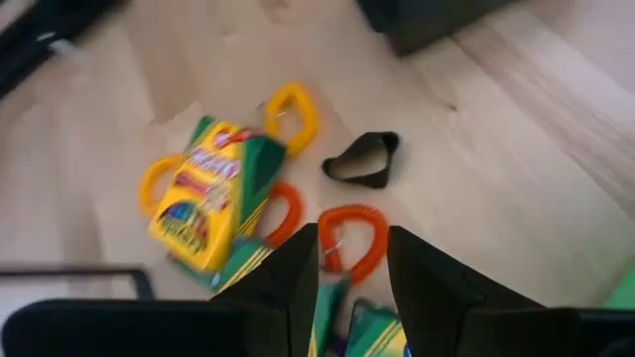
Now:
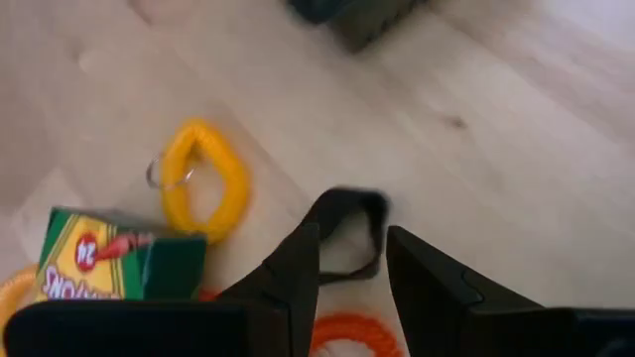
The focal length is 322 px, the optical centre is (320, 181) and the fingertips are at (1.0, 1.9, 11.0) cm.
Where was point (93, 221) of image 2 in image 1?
[229, 123]
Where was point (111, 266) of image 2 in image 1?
[237, 145]
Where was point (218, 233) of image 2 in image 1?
[294, 149]
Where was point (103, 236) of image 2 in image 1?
[234, 130]
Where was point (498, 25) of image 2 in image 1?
[495, 59]
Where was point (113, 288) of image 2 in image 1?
[236, 157]
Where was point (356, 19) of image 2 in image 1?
[402, 35]
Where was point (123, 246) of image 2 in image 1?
[246, 135]
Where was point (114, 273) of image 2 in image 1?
[238, 149]
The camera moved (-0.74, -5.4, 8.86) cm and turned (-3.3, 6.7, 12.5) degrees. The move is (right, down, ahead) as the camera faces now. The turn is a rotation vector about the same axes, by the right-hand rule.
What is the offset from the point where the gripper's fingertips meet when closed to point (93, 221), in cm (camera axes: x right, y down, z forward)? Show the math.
Match in image 1: (229, 123)
Lens distortion: small
With the camera's turn undone = (229, 123) rotated by (3.3, -6.7, -12.5) degrees = (173, 127)
Parallax in y = 127 - 221 = -94 px
Pixels from centre = 127 - 181 = -54 px
Depth = (focal length * move down - pixels from centre * move ahead) / parallax = (322 * (-5.4) - (-54) * 8.86) / (-94) = (-1738.8 - (-478.44)) / (-94) = -1260.36 / (-94) = 13.4 cm
Right of the camera = (x - centre x) * depth / focal length = (93 - 320) * 13.4 / 322 = -9.4 cm
Down from the camera = (y - centre y) * depth / focal length = (221 - 181) * 13.4 / 322 = 1.7 cm
Offset = (right, down, depth) - fingertips = (-9.4, 1.7, 13.4) - (1.0, 1.9, 11.0) = (-10.4, -0.2, 2.4) cm
Between the fingers? no
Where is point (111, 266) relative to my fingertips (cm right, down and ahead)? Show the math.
Match in image 1: (237, 145)
Lens distortion: small
With the camera's turn undone = (237, 145) rotated by (3.3, -6.7, -12.5) degrees = (187, 148)
Parallax in y = 148 - 266 = -118 px
Pixels from centre = 148 - 181 = -33 px
Depth = (focal length * move down - pixels from centre * move ahead) / parallax = (322 * (-5.4) - (-33) * 8.86) / (-118) = (-1738.8 - (-292.38)) / (-118) = -1446.42 / (-118) = 12.3 cm
Right of the camera = (x - centre x) * depth / focal length = (111 - 320) * 12.3 / 322 = -8.0 cm
Down from the camera = (y - centre y) * depth / focal length = (266 - 181) * 12.3 / 322 = 3.2 cm
Offset = (right, down, depth) - fingertips = (-8.0, 3.2, 12.3) - (1.0, 1.9, 11.0) = (-9.0, 1.3, 1.3) cm
Between the fingers? no
